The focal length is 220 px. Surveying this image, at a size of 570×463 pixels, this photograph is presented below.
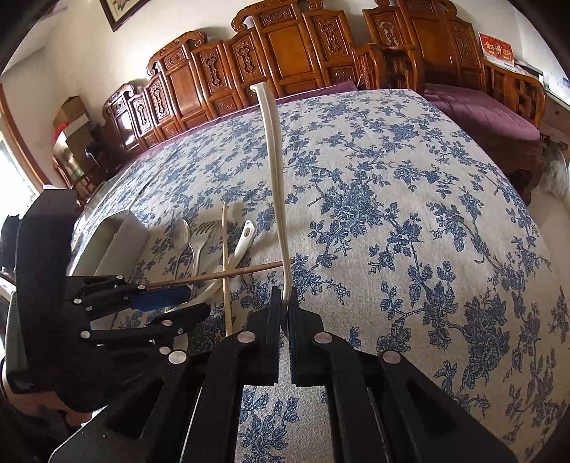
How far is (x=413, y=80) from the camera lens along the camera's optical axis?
0.46 metres

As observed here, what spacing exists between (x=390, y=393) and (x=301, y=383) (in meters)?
0.03

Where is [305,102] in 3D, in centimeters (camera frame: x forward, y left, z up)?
(48.9, -5.7, 35.9)

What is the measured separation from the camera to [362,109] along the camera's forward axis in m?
0.37

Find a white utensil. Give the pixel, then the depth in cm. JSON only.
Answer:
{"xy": [274, 178], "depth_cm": 8.4}

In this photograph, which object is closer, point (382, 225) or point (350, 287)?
point (350, 287)

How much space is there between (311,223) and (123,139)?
2.03 meters

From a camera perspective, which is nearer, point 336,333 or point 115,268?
point 336,333

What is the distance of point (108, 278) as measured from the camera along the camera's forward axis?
150 millimetres

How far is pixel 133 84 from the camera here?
105.4cm

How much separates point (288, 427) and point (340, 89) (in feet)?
3.73

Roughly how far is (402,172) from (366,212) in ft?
0.26

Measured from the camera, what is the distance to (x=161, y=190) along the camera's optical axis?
409 mm

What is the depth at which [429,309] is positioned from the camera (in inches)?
5.05

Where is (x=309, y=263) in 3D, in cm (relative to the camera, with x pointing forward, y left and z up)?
(18.8, -2.2, -2.0)

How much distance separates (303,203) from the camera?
238 mm

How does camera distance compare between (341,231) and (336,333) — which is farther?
(341,231)

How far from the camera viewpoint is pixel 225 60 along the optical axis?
0.92 m
